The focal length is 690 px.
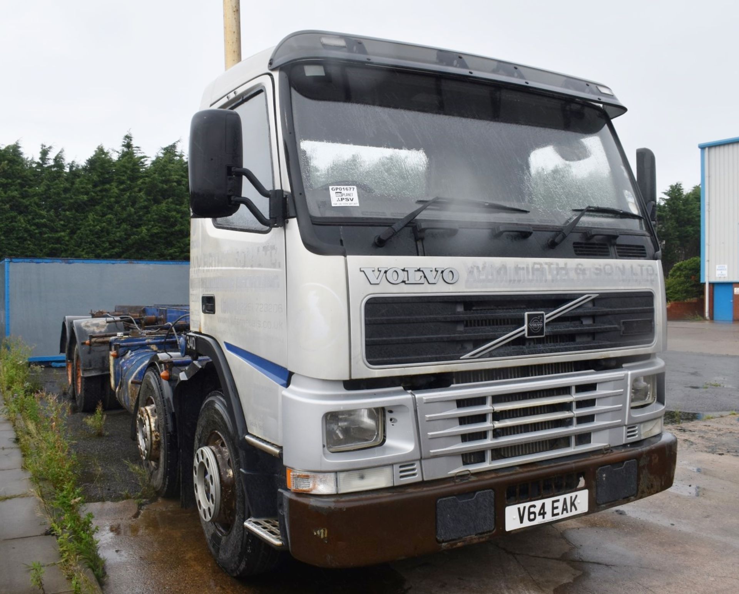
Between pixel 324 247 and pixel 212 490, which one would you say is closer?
pixel 324 247

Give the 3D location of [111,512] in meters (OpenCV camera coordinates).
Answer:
(-1.78, 1.48, 4.75)

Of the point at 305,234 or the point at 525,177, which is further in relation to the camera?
the point at 525,177

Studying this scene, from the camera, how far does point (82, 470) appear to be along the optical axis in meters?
5.76

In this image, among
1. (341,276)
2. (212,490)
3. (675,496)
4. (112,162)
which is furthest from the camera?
(112,162)

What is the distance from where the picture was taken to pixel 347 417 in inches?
113

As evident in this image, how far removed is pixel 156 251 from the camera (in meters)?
22.8

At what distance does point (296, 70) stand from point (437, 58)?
2.44ft

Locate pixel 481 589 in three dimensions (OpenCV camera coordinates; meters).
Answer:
(0.57, 1.49, 3.52)

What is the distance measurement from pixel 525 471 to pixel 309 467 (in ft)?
3.28

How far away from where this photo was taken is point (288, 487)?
289 centimetres

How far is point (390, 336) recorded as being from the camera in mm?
2906

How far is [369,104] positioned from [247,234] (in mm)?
883

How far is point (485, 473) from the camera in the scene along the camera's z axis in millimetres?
3078

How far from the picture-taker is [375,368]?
2.86 meters

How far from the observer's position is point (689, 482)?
531cm

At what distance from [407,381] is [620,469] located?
48.8 inches

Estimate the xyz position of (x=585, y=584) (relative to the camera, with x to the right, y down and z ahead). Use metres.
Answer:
(1.12, 1.49, 3.57)

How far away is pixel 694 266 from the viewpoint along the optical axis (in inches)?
1138

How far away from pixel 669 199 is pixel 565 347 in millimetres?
46676

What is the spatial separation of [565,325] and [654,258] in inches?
32.1

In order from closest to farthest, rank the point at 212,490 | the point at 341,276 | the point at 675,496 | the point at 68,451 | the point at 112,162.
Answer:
1. the point at 341,276
2. the point at 212,490
3. the point at 675,496
4. the point at 68,451
5. the point at 112,162

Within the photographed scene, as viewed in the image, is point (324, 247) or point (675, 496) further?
point (675, 496)
